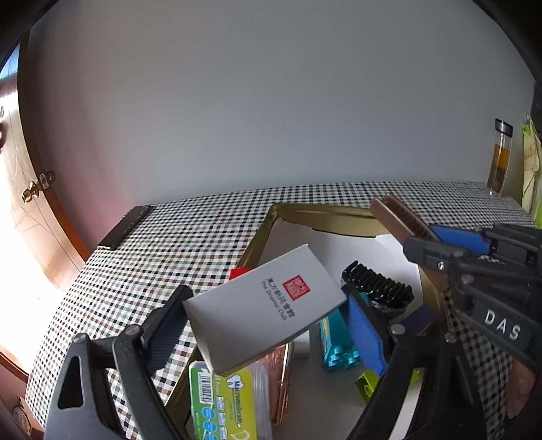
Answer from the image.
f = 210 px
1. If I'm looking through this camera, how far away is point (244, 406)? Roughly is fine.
4in
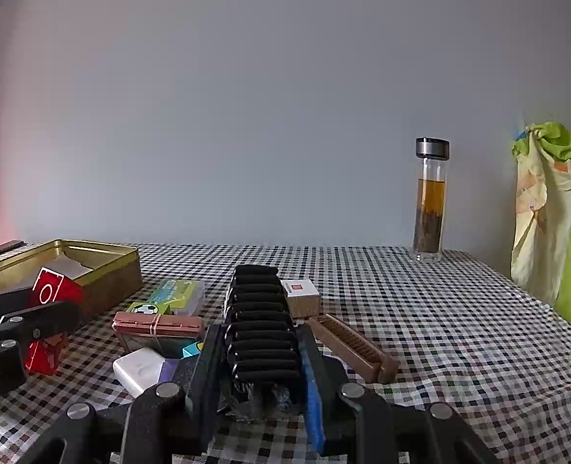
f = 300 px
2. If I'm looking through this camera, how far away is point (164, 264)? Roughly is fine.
18in
